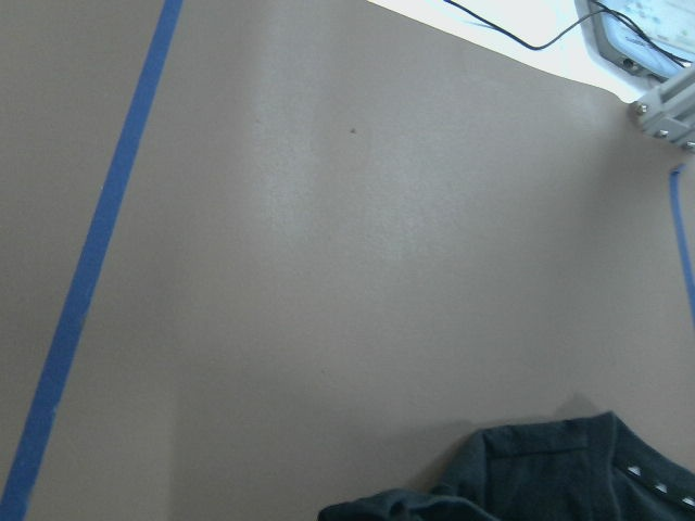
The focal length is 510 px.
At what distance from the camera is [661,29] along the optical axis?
0.651m

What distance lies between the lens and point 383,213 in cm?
29.9

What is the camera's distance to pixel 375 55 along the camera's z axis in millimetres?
345

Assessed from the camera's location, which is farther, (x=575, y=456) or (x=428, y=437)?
(x=575, y=456)

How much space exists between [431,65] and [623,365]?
0.241 metres

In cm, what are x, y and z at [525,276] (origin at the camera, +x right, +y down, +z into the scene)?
(11.2, 0.8, 32.0)

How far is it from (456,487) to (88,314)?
191 mm

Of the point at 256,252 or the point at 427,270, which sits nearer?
the point at 256,252

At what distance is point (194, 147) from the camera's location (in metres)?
0.273

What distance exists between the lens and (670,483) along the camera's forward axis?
30.2cm

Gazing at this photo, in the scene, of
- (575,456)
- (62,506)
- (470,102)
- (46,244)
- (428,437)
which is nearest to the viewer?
(62,506)

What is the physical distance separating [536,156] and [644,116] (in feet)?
0.434

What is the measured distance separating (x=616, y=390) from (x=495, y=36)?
1.416ft

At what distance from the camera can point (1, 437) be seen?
7.82 inches

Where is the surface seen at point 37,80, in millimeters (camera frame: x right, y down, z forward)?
(-158, -93, 255)

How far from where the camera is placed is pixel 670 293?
0.363m

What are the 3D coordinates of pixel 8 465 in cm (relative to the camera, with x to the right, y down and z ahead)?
(-13.3, 7.9, 19.6)

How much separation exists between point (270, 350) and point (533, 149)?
0.244 m

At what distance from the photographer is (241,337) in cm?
24.4

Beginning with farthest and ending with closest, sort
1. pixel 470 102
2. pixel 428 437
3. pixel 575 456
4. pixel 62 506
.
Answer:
1. pixel 470 102
2. pixel 575 456
3. pixel 428 437
4. pixel 62 506

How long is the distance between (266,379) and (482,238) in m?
0.163

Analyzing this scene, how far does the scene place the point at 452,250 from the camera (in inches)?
12.09

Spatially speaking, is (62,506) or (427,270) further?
(427,270)
